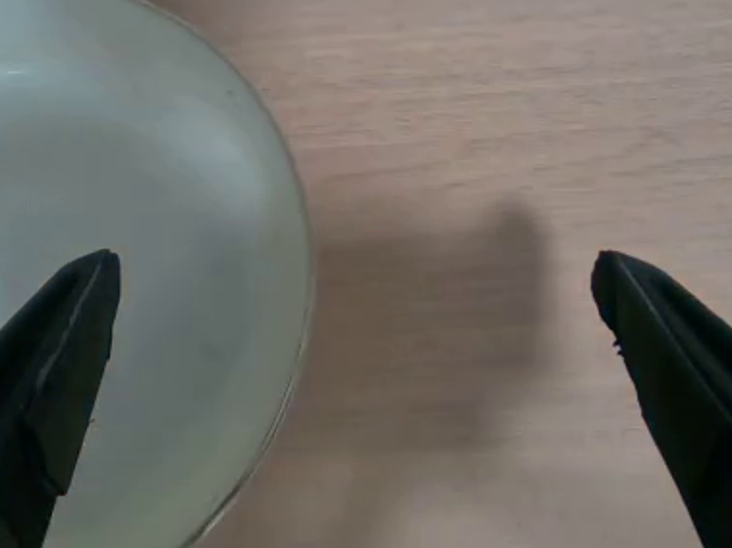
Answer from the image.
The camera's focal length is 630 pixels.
Q: Give the depth of the spot at pixel 435,533 relative to the camera.
A: 5.5 inches
Q: Tell me the distance from the viewpoint to the spot at pixel 22,246.
A: 6.1 inches
Q: What's the distance to the spot at pixel 82,147 from the camera position?
A: 6.5 inches
Q: Looking at this photo, what's the depth of the spot at pixel 221,184?
A: 6.4 inches
Q: From the camera, how far is the spot at pixel 321,379?
A: 5.8 inches
Q: Depth reading at the spot at pixel 423,384?
A: 5.8 inches
Q: distance from camera to the spot at pixel 501,325?
A: 6.0 inches
